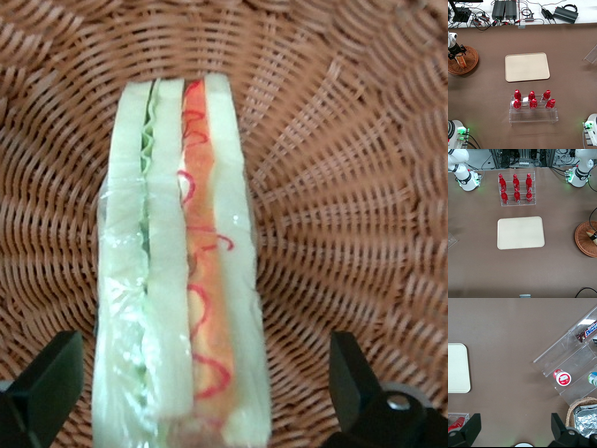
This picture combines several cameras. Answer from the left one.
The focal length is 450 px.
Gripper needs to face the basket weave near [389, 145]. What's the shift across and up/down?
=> Lining up the fingers on the basket weave near [389, 145] means moving them 8.4 centimeters right and 6.8 centimeters up.
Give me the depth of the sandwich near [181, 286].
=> The camera is separated from the sandwich near [181, 286] by 13.6 centimeters.
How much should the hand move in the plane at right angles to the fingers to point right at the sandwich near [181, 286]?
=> Relative to where the gripper currently aims, the sandwich near [181, 286] lies 0.7 centimeters left and 3.0 centimeters up.
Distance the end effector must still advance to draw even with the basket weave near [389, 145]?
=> In the gripper's forward direction, the gap from the tips to the basket weave near [389, 145] measures 6.6 centimeters.
